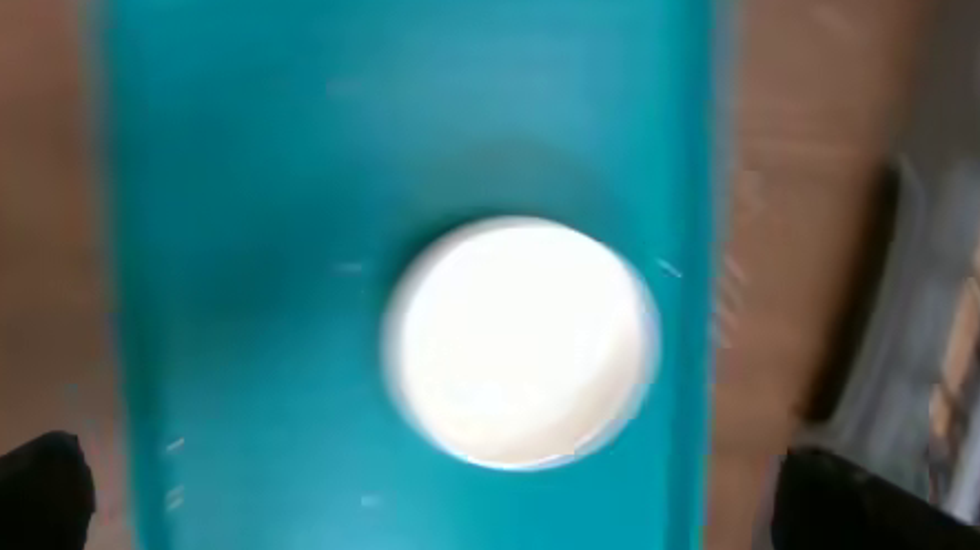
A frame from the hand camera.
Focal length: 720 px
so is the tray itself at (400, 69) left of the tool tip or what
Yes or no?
Yes.
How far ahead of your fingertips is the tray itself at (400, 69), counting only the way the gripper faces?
28.0 cm.
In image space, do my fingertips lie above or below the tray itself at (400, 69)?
Below.
